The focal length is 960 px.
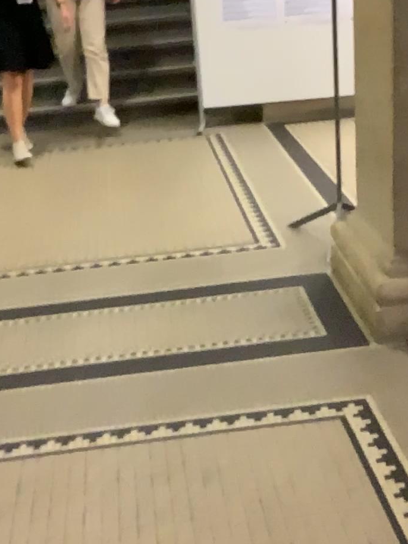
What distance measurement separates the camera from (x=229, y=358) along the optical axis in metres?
3.22

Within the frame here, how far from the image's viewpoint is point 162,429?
110 inches

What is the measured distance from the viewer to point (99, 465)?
8.62ft

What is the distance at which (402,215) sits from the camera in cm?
316

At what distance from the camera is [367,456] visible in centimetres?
256

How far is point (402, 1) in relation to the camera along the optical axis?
2.95m

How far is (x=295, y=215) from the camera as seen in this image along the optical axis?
14.9 feet

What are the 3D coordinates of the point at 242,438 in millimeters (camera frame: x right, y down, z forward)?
(108, 469, 2709)

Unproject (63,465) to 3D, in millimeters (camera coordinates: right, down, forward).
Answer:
(-384, 530, 2640)

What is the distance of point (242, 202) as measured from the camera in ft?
15.7

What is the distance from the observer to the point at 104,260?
13.7 ft
